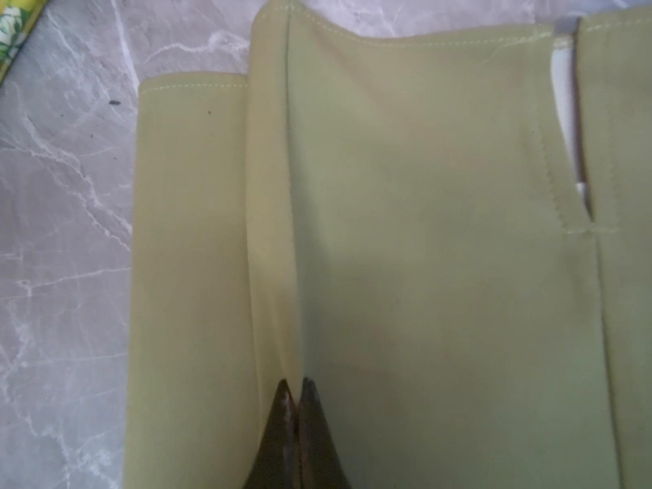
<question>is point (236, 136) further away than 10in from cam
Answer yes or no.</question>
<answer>no</answer>
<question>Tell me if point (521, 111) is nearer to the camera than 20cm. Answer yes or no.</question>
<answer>yes</answer>
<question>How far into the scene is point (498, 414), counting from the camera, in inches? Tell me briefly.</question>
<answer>The camera is separated from point (498, 414) by 4.0in.</answer>
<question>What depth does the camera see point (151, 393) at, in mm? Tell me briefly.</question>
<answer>Seen from the camera, point (151, 393) lies at a depth of 100mm.</answer>
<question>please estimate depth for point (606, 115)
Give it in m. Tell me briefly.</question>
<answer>The camera is separated from point (606, 115) by 0.119m.</answer>
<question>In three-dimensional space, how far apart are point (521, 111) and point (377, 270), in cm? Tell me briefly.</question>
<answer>The estimated distance from point (377, 270) to point (521, 111) is 8.7cm.</answer>
